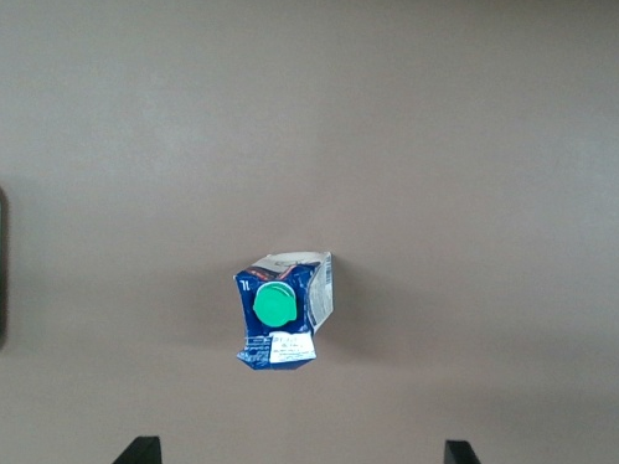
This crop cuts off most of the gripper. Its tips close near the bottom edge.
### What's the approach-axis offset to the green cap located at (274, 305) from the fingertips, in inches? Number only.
8.0

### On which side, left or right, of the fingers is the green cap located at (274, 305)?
left

